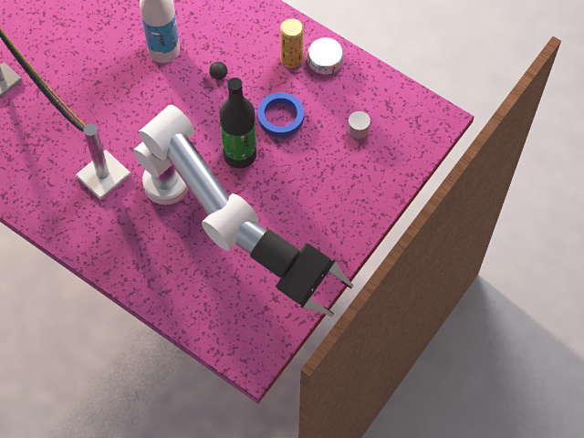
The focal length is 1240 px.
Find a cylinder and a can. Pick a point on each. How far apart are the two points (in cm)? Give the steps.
Cylinder: at (359, 124), depth ≈ 281.2 cm
Can: at (291, 43), depth ≈ 282.4 cm
Gap in the image plane ≈ 24.0 cm
Depth gap = 282.4 − 281.2 = 1.2 cm
Straight-line distance = √(gap in the image plane² + depth gap²) = √(24.0² + 1.2²) = 24.0 cm
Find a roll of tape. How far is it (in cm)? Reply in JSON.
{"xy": [276, 100], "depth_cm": 287.0}
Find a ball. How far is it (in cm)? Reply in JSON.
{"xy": [218, 70], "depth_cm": 287.3}
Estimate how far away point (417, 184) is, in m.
2.792
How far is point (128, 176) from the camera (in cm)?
279.2
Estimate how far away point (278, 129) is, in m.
2.825
